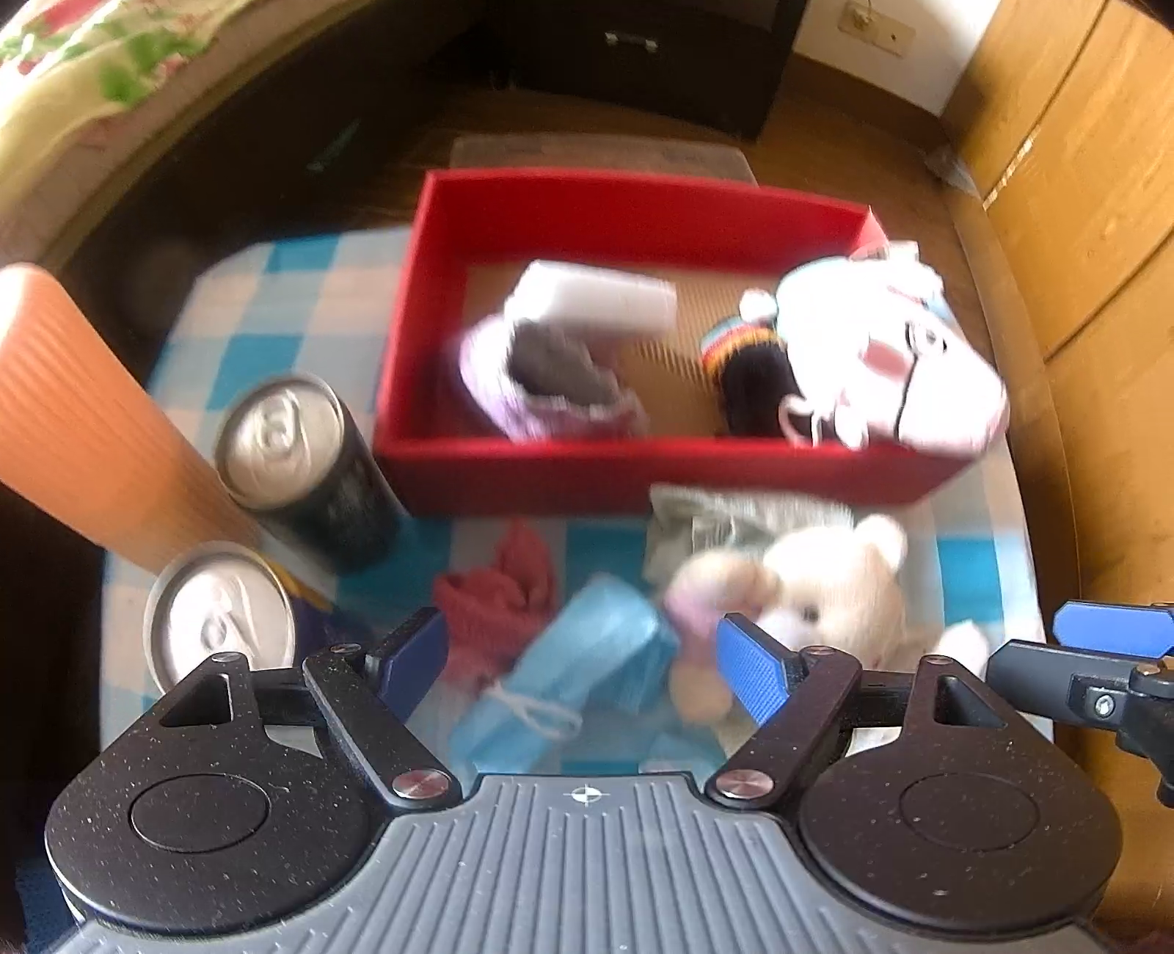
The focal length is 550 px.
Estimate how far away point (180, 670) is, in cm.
12.0
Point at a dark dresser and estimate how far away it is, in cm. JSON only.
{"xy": [646, 52], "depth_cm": 72.5}
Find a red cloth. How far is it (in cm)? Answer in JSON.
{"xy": [499, 595], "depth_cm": 20.4}
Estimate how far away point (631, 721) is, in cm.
23.4
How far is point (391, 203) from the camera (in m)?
0.706
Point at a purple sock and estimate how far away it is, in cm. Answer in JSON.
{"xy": [557, 388], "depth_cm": 20.1}
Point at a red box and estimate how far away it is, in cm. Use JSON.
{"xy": [630, 473], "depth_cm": 22.0}
